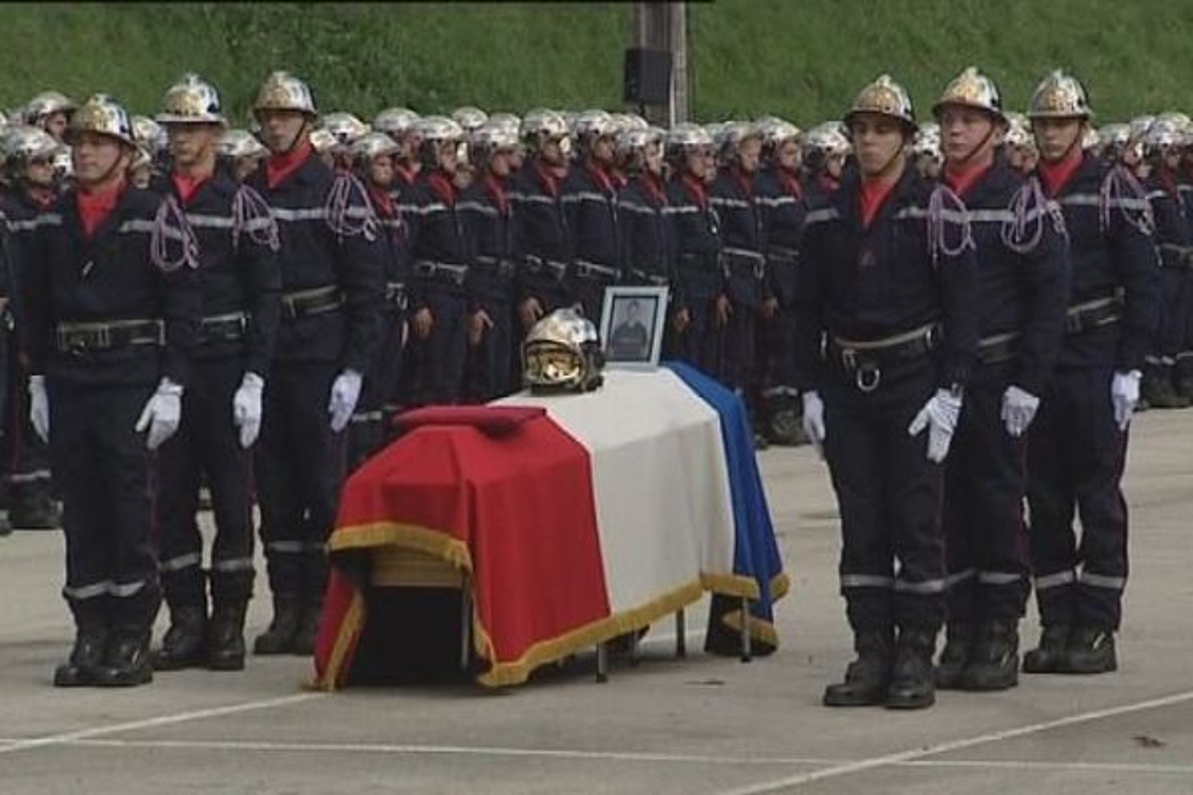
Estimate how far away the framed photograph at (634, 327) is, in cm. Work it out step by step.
Edge pixels: (634, 285), (634, 367)
Physical span ~ 32.4 cm
Apparent span = 367 - 285 = 82 px
Focal length ~ 4220 px
Depth = focal length * physical span / apparent span = 4220 * 32.4 / 82 = 1667.4 cm
